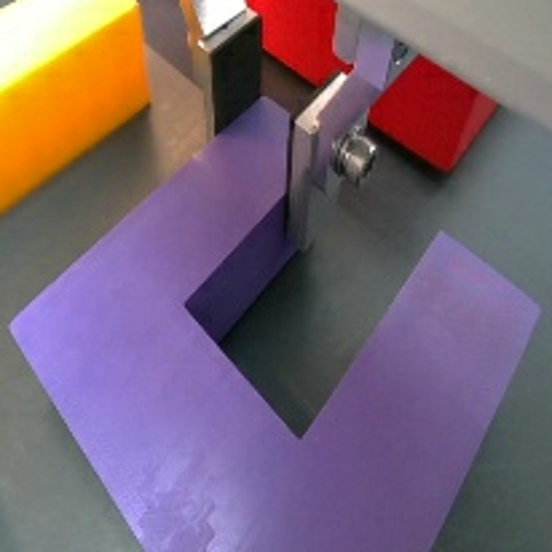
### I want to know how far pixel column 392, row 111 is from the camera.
18.0 centimeters.

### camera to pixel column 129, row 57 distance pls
17.5 centimeters.

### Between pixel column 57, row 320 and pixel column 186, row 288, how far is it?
3.6 centimeters.

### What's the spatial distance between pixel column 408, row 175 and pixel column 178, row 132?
10.3 centimeters.

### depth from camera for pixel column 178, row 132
18.8 centimeters.

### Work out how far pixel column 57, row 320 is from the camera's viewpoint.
11.3 centimeters.

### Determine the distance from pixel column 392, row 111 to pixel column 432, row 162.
2.3 centimeters.

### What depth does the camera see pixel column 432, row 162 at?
17.8 centimeters.

